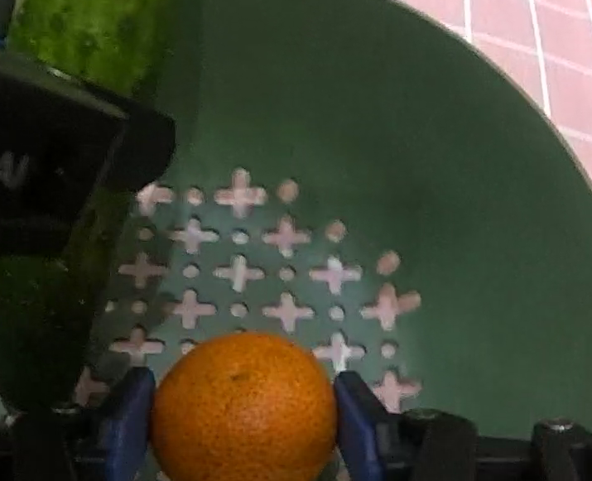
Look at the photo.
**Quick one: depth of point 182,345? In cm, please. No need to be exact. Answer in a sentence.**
From where the picture was taken, point 182,345 is about 18 cm away.

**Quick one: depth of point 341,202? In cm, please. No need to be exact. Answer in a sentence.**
Point 341,202 lies at roughly 19 cm from the camera.

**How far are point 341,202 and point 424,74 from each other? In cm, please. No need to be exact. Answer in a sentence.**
The actual distance between point 341,202 and point 424,74 is close to 5 cm.

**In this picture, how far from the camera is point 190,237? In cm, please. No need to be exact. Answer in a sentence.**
In camera coordinates, point 190,237 has a depth of 20 cm.

